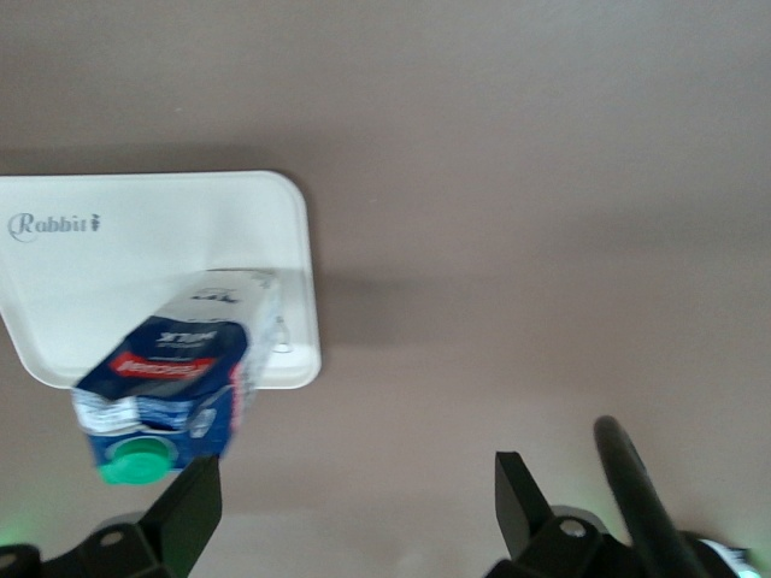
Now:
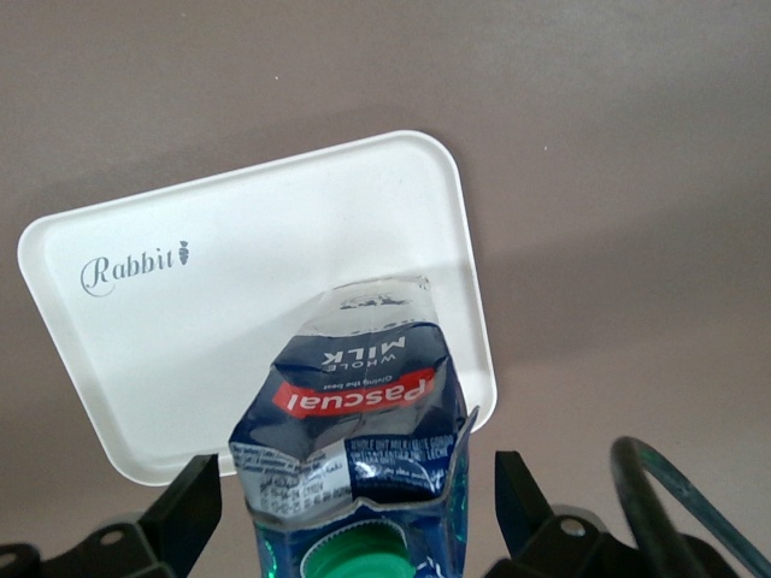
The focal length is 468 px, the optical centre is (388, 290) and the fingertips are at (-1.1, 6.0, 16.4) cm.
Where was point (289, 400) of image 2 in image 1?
[122, 364]
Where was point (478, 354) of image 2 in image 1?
[309, 334]
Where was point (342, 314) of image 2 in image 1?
[190, 303]
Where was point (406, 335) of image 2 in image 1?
[218, 330]
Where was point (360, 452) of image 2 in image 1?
[142, 403]
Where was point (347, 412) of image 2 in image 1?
[153, 377]
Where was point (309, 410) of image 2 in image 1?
[131, 372]
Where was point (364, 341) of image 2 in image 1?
[193, 328]
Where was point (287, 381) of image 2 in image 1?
[129, 350]
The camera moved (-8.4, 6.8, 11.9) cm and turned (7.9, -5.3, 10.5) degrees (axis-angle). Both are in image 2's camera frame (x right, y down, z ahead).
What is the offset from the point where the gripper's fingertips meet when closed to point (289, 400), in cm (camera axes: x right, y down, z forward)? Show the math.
Match in image 1: (122, 364)
Lens distortion: small
Corrected for the turn = (122, 364) rotated by (-7.9, 5.3, -10.5) degrees = (191, 470)
Disparity in x = 191 - 289 = -98 px
Pixels from centre = 191 - 388 = -197 px
Depth = (focal length * move right - pixels from centre * move ahead) / disparity = (468 * (-8.4) - (-197) * 11.9) / (-98) = (-3931.2 - (-2344.3)) / (-98) = -1586.9 / (-98) = 16.2 cm
Right of the camera = (x - centre x) * depth / focal length = (289 - 388) * 16.2 / 468 = -3.4 cm
Down from the camera = (y - centre y) * depth / focal length = (400 - 290) * 16.2 / 468 = 3.8 cm
Offset = (right, down, depth) - fingertips = (-3.4, 3.8, 16.2) - (-1.1, 6.0, 16.4) = (-2.3, -2.2, -0.2) cm
Between the fingers? no
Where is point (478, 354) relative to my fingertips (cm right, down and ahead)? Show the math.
Match in image 1: (309, 334)
Lens distortion: small
Corrected for the turn = (309, 334) rotated by (-7.9, 5.3, -10.5) degrees = (367, 409)
Disparity in x = 367 - 478 = -111 px
Pixels from centre = 367 - 388 = -21 px
Depth = (focal length * move right - pixels from centre * move ahead) / disparity = (468 * (-8.4) - (-21) * 11.9) / (-111) = (-3931.2 - (-249.9)) / (-111) = -3681.3 / (-111) = 33.2 cm
Right of the camera = (x - centre x) * depth / focal length = (478 - 388) * 33.2 / 468 = 6.4 cm
Down from the camera = (y - centre y) * depth / focal length = (354 - 290) * 33.2 / 468 = 4.5 cm
Offset = (right, down, depth) - fingertips = (6.4, 4.5, 33.2) - (-1.1, 6.0, 16.4) = (7.5, -1.5, 16.8) cm
Between the fingers? no
